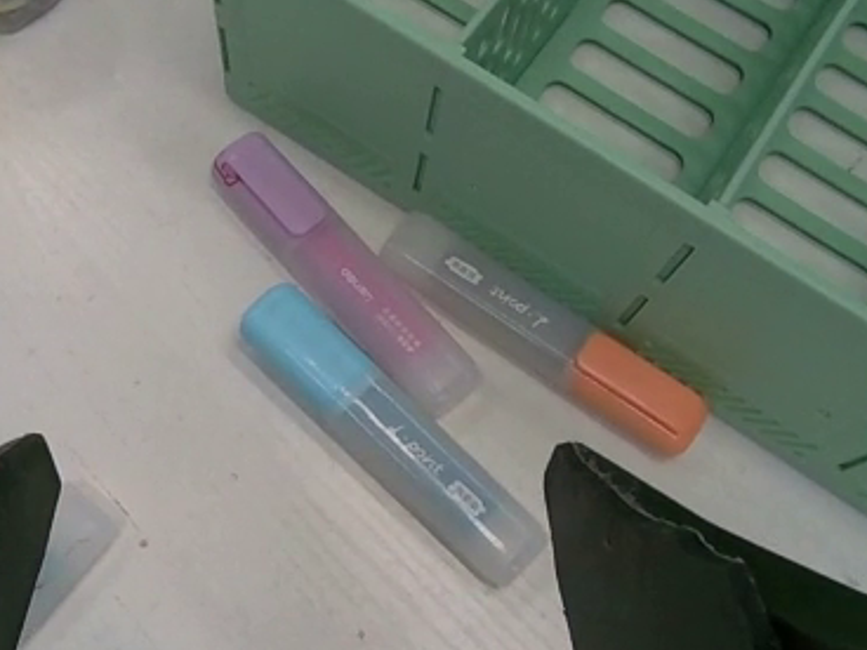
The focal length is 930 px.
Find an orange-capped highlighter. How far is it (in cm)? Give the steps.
Location: (448, 272)
Edge pixels: (391, 236), (694, 435)
Apparent size = √((694 − 391)² + (435 − 236)²) = 363 px
Physical size ≈ 11.6 cm
Depth = focal length × physical size ÷ apparent size = 930 × 11.6 ÷ 363 = 29.7 cm
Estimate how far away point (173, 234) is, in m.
0.320
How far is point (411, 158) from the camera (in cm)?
29.4
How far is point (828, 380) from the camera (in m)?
0.249
